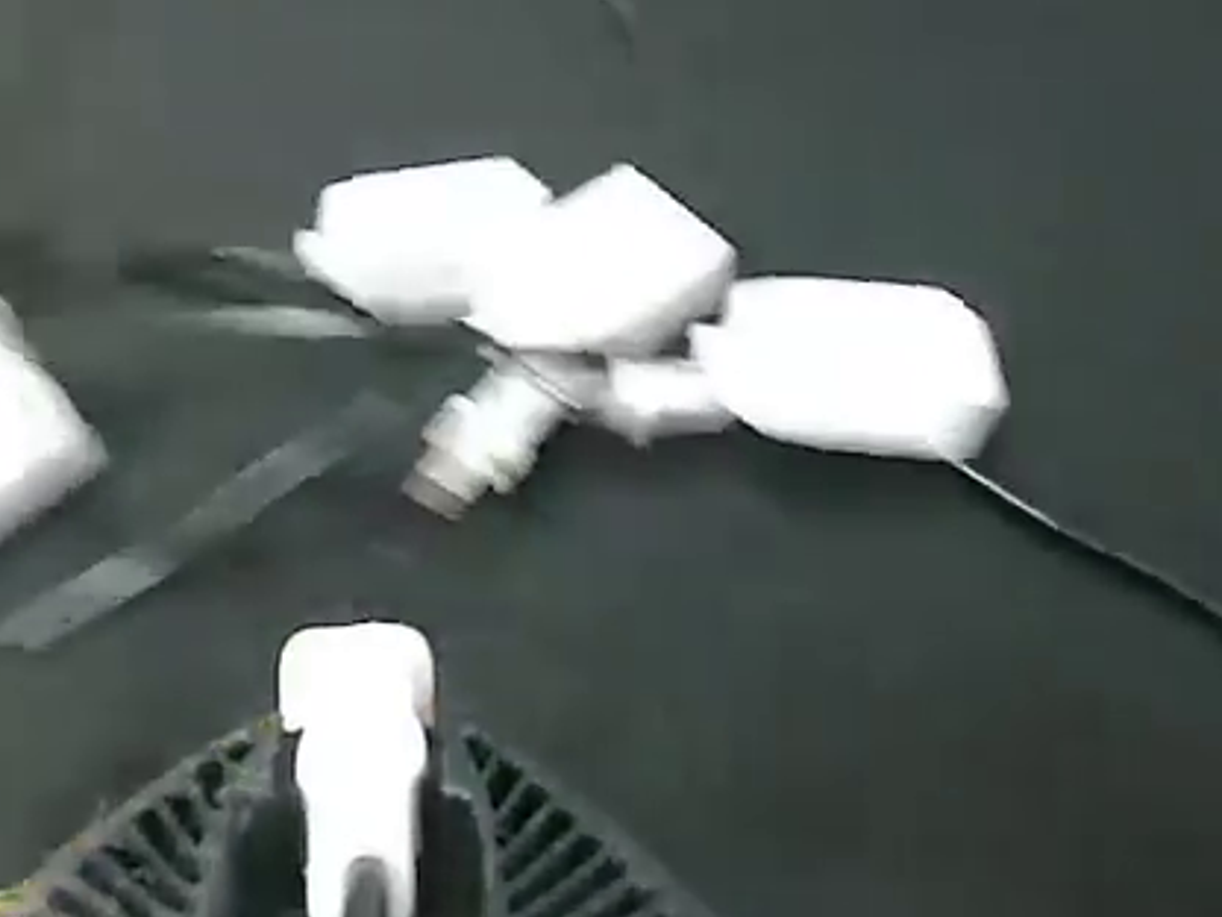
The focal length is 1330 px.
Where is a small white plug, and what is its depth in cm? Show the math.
Pixel: (398, 242)
Opposite edges: (355, 303), (459, 163)
Size in the image = sqrt((459 - 355)**2 + (303 - 163)**2) = 174 px
Actual size ~ 4.0 cm
Depth = focal length * actual size / size in the image = 1330 * 4.0 / 174 = 30.6 cm
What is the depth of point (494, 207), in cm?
30.9
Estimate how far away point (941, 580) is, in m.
0.28
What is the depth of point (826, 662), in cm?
27.5
